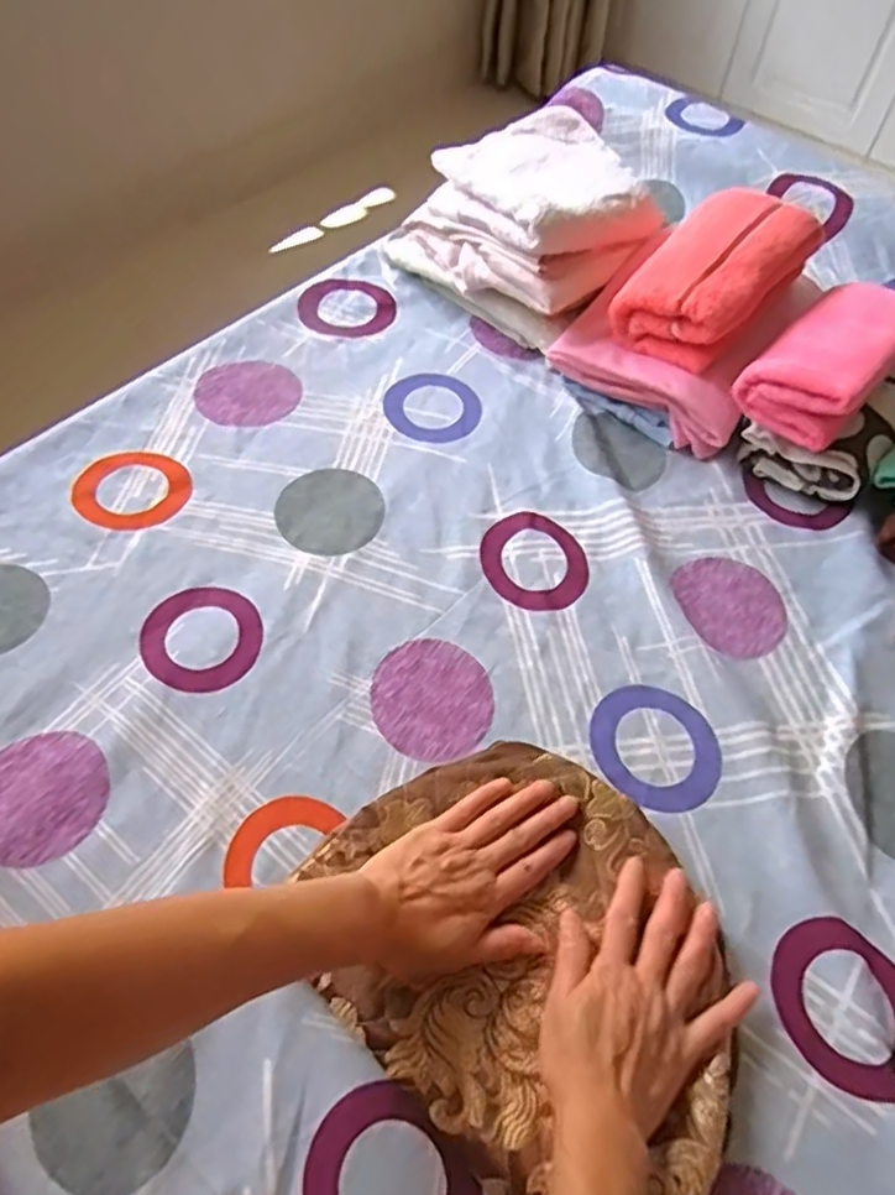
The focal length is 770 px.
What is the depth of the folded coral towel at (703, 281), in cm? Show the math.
Opposite edges: (785, 203), (636, 353)
True size ≈ 19.5 cm
Apparent size = √((785 − 636)² + (353 − 203)²) = 211 px
Distance = focal length × true size / apparent size = 770 × 19.5 / 211 = 71.2 cm
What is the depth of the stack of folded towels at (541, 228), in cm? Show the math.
Opposite edges: (587, 121), (432, 283)
True size ≈ 23.2 cm
Apparent size = √((587 − 432)² + (283 − 121)²) = 224 px
Distance = focal length × true size / apparent size = 770 × 23.2 / 224 = 79.8 cm
